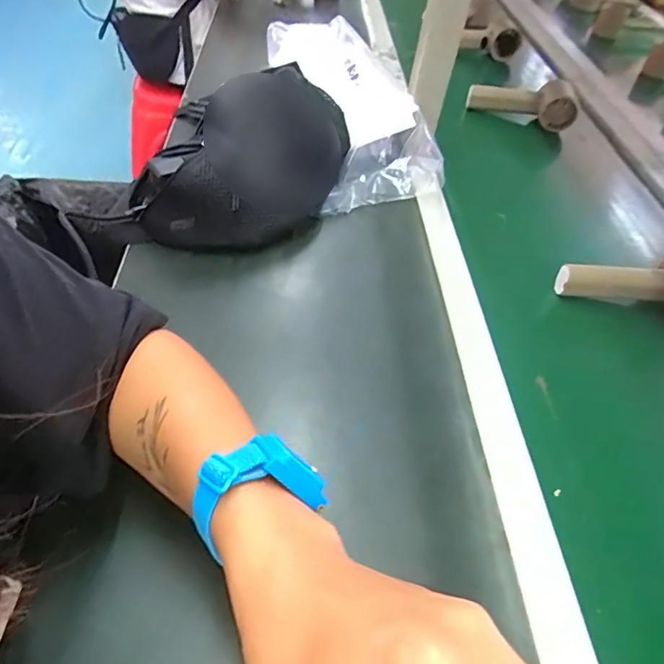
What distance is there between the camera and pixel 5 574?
21.0 cm

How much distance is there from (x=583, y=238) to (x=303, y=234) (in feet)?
1.684

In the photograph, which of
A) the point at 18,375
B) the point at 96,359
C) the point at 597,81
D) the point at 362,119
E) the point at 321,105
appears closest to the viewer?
the point at 18,375

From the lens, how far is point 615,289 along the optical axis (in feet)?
1.662

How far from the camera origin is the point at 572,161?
0.797 meters

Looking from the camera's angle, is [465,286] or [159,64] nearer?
[465,286]

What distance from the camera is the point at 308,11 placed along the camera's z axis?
3.824 feet

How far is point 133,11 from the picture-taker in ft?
3.951

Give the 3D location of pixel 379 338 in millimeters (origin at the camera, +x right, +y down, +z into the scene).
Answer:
(44, 6, 480)

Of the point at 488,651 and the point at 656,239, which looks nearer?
the point at 488,651

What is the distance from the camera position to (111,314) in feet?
0.962

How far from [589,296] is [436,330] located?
0.174 m

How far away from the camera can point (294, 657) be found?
158mm

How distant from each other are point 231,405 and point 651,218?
2.300 feet

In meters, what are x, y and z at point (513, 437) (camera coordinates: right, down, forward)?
(0.134, 0.078, 0.385)

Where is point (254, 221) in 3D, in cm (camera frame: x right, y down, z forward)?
(-8.3, -11.7, 55.4)

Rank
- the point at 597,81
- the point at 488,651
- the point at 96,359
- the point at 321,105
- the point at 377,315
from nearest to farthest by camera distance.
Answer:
the point at 488,651 → the point at 96,359 → the point at 377,315 → the point at 321,105 → the point at 597,81

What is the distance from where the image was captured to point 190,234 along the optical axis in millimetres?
517

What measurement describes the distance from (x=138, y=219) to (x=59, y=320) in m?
0.300

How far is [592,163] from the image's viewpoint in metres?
0.774

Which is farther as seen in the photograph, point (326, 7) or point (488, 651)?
point (326, 7)

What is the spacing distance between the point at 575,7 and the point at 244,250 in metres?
1.386

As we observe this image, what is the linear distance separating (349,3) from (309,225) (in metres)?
0.786
